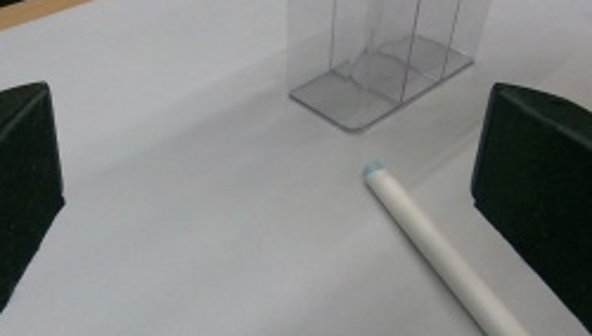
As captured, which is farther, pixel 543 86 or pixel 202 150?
pixel 543 86

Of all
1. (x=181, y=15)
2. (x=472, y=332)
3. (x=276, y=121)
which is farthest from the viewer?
(x=181, y=15)

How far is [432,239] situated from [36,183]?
0.186m

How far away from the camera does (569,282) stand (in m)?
0.086

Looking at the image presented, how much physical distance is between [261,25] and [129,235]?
0.232 metres

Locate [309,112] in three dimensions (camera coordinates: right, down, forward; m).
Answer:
(0.007, -0.035, 0.325)

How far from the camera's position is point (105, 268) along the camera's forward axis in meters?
0.231

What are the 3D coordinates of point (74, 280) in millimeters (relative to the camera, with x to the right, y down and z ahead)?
(-100, 51, 225)

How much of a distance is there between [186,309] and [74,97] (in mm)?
190

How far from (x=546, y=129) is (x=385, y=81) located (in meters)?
0.221

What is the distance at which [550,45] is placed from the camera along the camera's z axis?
1.274ft

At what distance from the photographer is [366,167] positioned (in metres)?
0.273

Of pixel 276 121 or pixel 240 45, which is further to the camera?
pixel 240 45

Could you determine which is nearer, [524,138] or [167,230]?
[524,138]

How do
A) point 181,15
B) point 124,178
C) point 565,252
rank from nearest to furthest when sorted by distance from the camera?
point 565,252 → point 124,178 → point 181,15

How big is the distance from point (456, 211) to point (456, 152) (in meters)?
0.046

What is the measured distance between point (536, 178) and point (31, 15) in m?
0.515

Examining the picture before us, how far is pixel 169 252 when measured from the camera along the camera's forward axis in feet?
0.785

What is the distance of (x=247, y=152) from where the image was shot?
29.5 cm

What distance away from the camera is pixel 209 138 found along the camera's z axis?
30.3 cm

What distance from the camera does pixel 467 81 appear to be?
1.157 feet

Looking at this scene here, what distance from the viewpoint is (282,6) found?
0.444m

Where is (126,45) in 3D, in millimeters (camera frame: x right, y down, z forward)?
(-134, -97, 390)
